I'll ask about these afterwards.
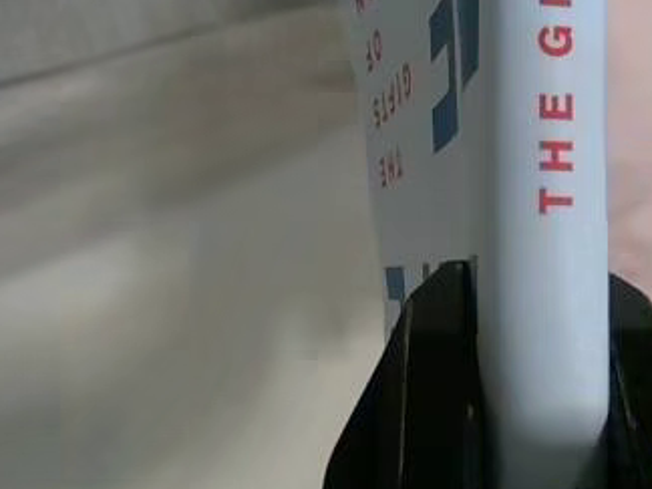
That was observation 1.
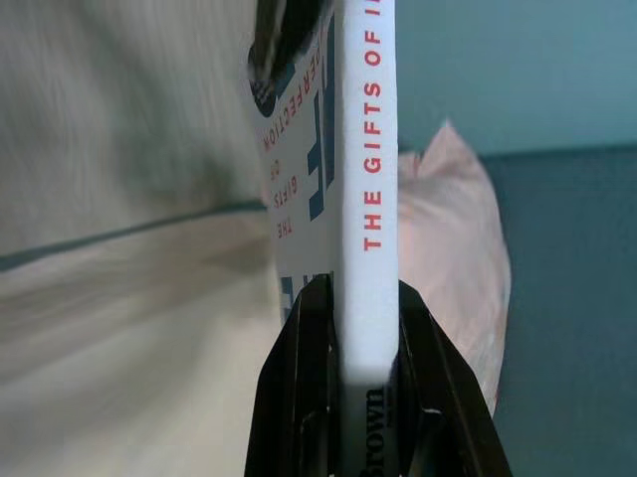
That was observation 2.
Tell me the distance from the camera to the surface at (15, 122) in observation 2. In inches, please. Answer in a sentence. Along the camera's viewing axis, the surface at (15, 122) in observation 2 is 23.9 in out.
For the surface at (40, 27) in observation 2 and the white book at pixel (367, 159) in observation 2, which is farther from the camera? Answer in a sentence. Of the surface at (40, 27) in observation 2 and the white book at pixel (367, 159) in observation 2, the more distant from the viewpoint is the surface at (40, 27) in observation 2.
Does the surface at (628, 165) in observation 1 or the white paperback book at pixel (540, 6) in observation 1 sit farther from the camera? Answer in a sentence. From the camera's viewpoint, the farther of the surface at (628, 165) in observation 1 and the white paperback book at pixel (540, 6) in observation 1 is the surface at (628, 165) in observation 1.
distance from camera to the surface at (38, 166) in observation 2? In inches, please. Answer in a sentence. The scene depth at the surface at (38, 166) in observation 2 is 24.8 in.
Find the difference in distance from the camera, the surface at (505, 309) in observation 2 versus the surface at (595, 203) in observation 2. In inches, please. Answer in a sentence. The surface at (505, 309) in observation 2 is more remote from the camera than the surface at (595, 203) in observation 2 by 3.4 in.
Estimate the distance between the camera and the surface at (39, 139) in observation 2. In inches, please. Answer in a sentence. In camera coordinates, the surface at (39, 139) in observation 2 has a depth of 24.7 in.
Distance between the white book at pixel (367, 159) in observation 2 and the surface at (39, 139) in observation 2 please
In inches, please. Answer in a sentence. The white book at pixel (367, 159) in observation 2 and the surface at (39, 139) in observation 2 sit about 28.4 in from each other.
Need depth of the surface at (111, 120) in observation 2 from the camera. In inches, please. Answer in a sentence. The estimated depth of the surface at (111, 120) in observation 2 from the camera is 27.3 in.
